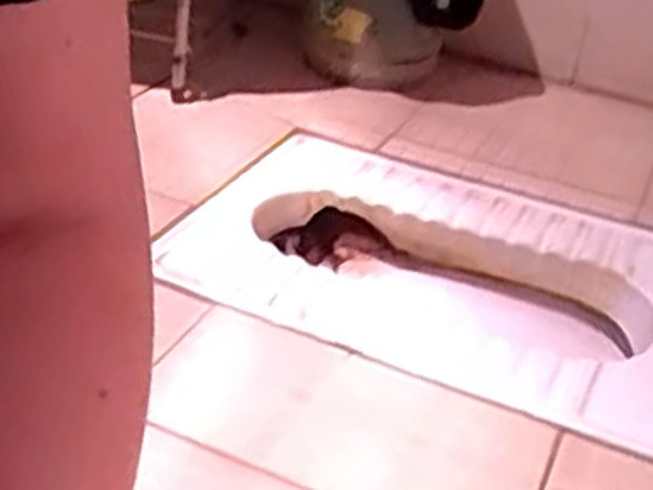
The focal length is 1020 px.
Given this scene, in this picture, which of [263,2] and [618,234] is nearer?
[618,234]

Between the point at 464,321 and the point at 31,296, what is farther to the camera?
the point at 464,321

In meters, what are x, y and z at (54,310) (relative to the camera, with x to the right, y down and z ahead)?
(-0.088, 0.021, 0.330)

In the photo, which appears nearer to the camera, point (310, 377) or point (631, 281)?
point (310, 377)

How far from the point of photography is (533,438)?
30.25 inches

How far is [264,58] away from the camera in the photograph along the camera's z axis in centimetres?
138.5

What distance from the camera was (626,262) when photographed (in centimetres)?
101.2

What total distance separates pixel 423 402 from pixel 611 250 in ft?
1.115

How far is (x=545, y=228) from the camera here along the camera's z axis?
41.63 inches

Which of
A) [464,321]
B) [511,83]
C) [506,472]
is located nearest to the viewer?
[506,472]

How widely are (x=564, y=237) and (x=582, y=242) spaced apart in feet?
0.063

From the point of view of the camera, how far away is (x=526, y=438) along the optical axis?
0.769 meters

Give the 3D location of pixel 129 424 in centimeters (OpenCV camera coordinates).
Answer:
(-6.7, 6.1, 34.7)

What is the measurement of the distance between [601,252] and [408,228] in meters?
0.196

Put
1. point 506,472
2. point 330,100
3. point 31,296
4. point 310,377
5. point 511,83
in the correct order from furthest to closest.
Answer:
point 511,83 > point 330,100 > point 310,377 > point 506,472 > point 31,296

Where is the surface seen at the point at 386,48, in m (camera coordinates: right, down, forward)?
(0.075, -0.246, 1.266)

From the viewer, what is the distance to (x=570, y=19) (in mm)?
1439

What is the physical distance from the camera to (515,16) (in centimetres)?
137.5

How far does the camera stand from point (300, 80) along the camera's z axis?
1.369 m

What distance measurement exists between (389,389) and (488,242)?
0.974 feet

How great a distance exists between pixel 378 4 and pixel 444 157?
0.210 m

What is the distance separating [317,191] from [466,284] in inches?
7.30

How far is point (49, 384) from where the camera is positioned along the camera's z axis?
0.329 metres
